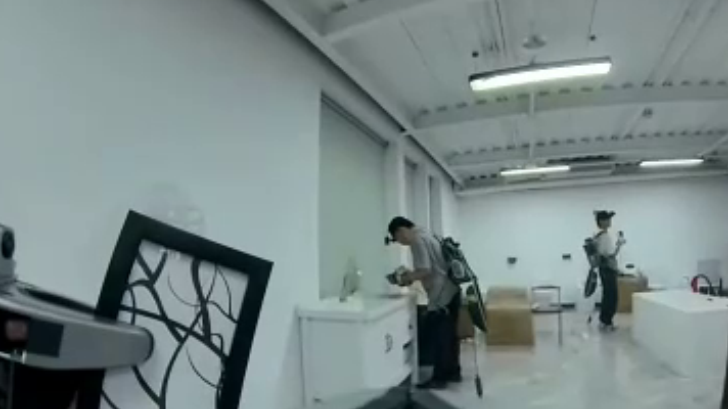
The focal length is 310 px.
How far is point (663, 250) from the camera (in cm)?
445.8
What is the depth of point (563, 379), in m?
2.454
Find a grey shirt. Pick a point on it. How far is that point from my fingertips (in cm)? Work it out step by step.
Where the fingertips would meet: at (384, 382), depth ≈ 10.7 cm
Grey shirt: at (426, 250), depth ≈ 252.7 cm
Ahead = object depth - fingertip depth = 252.7 - 10.7 = 242.0 cm
Right of the fingertips ≈ 19.4 cm
Down from the fingertips ≈ 6.0 cm
Distance = √(ahead² + right² + down²) = √(242.0² + 19.4² + 6.0²) = 242.9 cm
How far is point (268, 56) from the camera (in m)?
1.796
